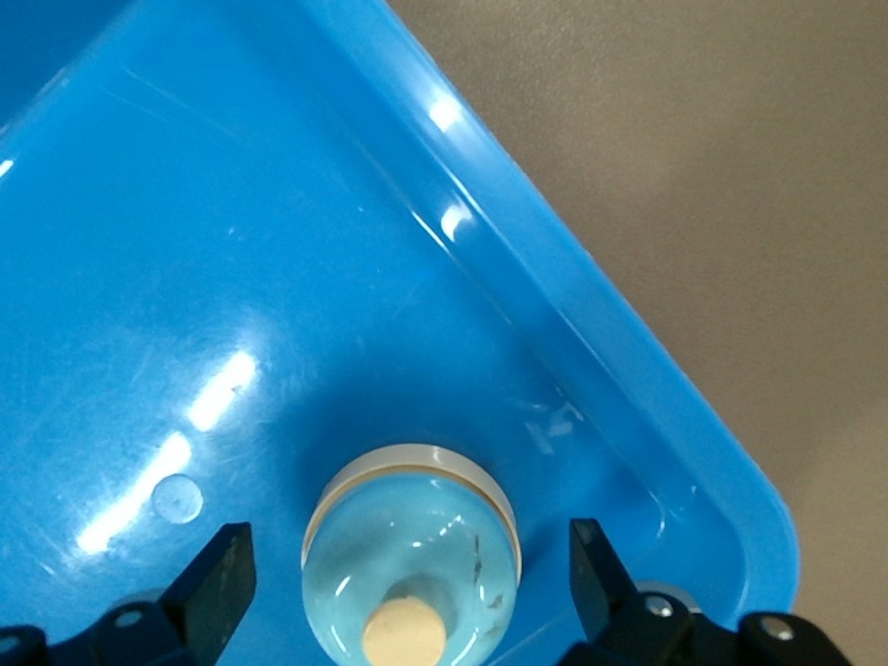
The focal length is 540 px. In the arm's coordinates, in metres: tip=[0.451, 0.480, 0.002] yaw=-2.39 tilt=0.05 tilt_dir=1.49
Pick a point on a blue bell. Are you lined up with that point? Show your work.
Blue bell: pixel (411, 552)
Where the gripper would land: (411, 530)
Gap right in the picture ≈ 0.003 m
Gap up in the picture ≈ 0.008 m (measured in the arm's xy plane; from this camera angle, the point appears below the landing spot)
Picture right, in the arm's axes = (cos(yaw), sin(yaw)) = (cos(-2.39), sin(-2.39)) = (-0.731, -0.683)
Picture up, in the arm's axes = (-sin(yaw), cos(yaw)) = (0.683, -0.731)
Move = gap right × picture right + gap up × picture up = 0.003 × (-0.731, -0.683) + 0.008 × (0.683, -0.731) = (0.003, -0.008) m
New position = tip + move = (0.451, 0.480) + (0.003, -0.008) = (0.454, 0.472) m
Distance to move = √(0.003² + (-0.008)²) = 0.009 m
Lined up (within 0.02 m)? 0.009 < 0.02, so yes
